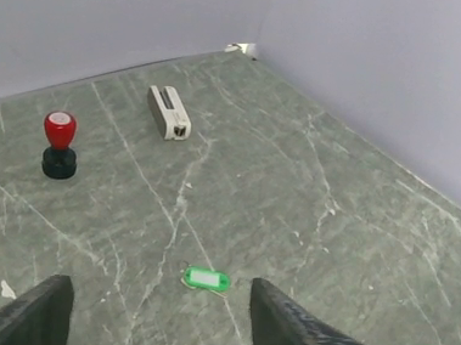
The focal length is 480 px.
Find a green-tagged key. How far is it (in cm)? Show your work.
Location: (203, 278)
Endpoints: (183, 274), (229, 284)
Size in pixels = √((229 − 183)² + (284 − 274)²) = 47 px
Actual size ≈ 4.9 cm
Distance = focal length × actual size / size in pixels = 480 × 4.9 / 47 = 50.0 cm
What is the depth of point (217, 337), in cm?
46.7
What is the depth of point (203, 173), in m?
0.633
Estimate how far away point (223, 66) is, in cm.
84.5
